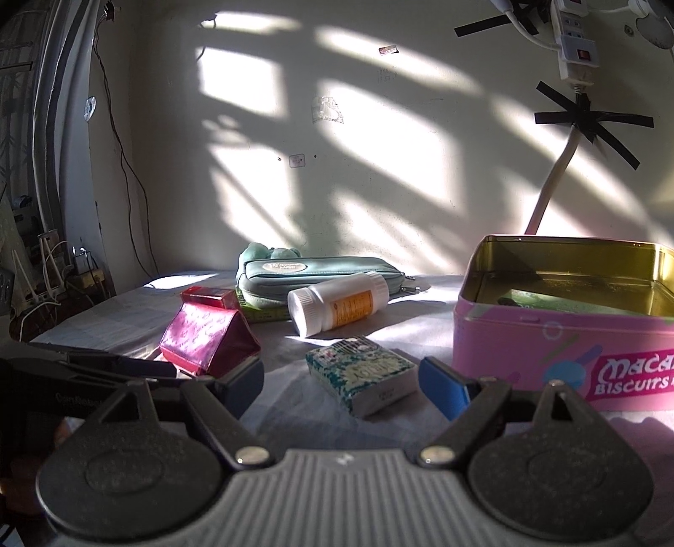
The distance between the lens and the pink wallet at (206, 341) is 0.273 m.
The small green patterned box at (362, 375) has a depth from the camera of 0.207 m.
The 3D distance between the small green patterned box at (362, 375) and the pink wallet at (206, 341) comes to 0.158 m.
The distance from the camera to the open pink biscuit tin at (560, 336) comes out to 0.155 m.
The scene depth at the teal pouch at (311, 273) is 0.391 m.
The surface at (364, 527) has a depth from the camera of 0.037 m.
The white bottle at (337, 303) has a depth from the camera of 0.320 m.
